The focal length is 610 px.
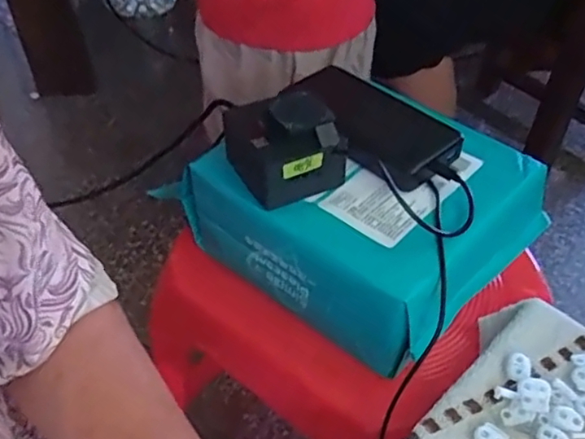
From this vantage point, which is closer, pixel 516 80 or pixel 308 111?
pixel 308 111

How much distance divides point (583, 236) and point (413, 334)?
921 mm

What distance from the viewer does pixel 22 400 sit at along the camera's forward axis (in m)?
0.354

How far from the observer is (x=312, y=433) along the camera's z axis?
1.573 feet

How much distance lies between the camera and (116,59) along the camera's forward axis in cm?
158.7

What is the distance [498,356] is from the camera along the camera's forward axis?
0.430m

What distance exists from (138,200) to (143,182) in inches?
1.56

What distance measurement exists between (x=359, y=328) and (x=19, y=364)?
0.749 feet

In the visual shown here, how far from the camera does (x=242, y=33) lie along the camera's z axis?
2.630ft

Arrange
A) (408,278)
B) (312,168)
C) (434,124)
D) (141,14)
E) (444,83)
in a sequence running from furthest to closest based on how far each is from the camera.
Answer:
1. (141,14)
2. (444,83)
3. (434,124)
4. (312,168)
5. (408,278)

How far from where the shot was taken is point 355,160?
1.667ft

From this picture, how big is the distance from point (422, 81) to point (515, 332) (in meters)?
0.565

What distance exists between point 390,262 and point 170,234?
0.864m

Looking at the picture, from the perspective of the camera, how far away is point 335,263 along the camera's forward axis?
0.431 meters

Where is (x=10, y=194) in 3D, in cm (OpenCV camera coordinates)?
(-12.4, -1.0, 27.9)

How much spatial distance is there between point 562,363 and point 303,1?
51.3 centimetres

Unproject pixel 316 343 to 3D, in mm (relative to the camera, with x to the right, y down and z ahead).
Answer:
(20, 102, 494)

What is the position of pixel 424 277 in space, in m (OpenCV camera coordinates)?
(0.092, 0.040, 0.414)

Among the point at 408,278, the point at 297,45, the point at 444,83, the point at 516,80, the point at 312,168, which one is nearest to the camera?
the point at 408,278

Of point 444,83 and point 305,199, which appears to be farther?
point 444,83

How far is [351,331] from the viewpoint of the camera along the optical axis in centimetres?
45.8

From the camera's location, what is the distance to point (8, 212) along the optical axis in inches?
11.10
